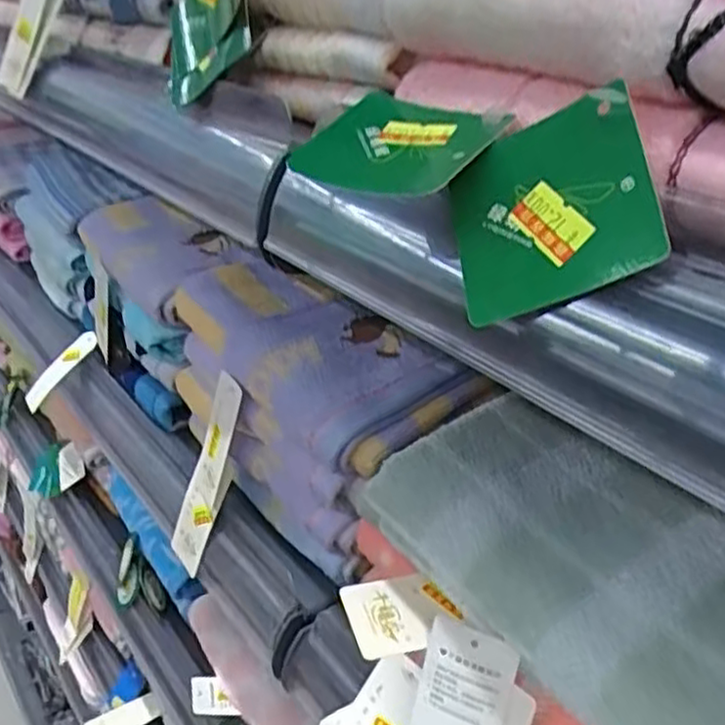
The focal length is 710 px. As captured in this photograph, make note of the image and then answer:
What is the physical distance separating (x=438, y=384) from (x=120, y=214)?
1.137ft

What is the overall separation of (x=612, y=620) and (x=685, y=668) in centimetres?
2.6

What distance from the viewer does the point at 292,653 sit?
1.224 ft

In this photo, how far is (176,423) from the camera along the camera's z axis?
516 mm

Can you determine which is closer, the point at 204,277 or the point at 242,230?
the point at 242,230

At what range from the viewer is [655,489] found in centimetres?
30.4

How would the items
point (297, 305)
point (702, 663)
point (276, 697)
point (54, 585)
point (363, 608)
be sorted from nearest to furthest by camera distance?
1. point (702, 663)
2. point (363, 608)
3. point (297, 305)
4. point (276, 697)
5. point (54, 585)

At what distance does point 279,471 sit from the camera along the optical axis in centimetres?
40.3

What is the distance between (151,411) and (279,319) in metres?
0.17

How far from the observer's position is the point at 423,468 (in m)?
0.31

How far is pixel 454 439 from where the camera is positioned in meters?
0.33

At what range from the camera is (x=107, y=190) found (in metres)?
0.66

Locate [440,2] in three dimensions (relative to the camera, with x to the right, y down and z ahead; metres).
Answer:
(0.024, -0.112, 0.222)

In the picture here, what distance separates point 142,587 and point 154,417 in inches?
9.19

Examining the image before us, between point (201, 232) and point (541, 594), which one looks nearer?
point (541, 594)

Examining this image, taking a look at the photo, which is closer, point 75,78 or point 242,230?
point 242,230

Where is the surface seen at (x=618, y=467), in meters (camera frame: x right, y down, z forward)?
(0.114, 0.047, 0.317)

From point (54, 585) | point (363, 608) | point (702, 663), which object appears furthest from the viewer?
point (54, 585)

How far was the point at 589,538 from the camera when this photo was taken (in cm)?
28.0

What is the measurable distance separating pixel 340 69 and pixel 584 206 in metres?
0.15

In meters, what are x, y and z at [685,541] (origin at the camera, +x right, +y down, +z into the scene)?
(0.125, 0.069, 0.276)

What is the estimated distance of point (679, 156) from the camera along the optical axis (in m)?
0.17

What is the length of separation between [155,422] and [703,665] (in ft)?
1.32
